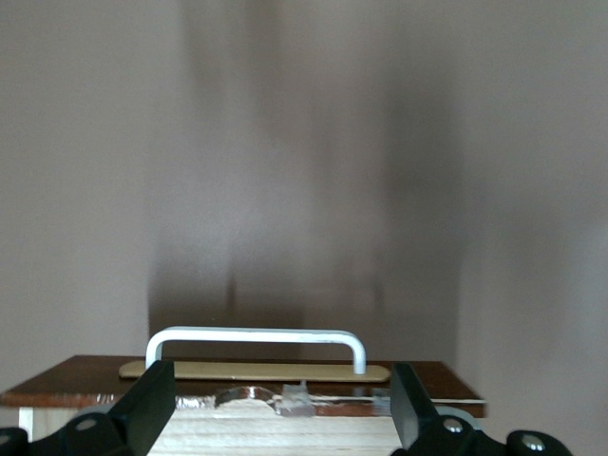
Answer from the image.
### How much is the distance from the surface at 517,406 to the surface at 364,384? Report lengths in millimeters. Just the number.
289

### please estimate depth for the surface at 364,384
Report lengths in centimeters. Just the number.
26.9

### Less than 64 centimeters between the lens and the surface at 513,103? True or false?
true

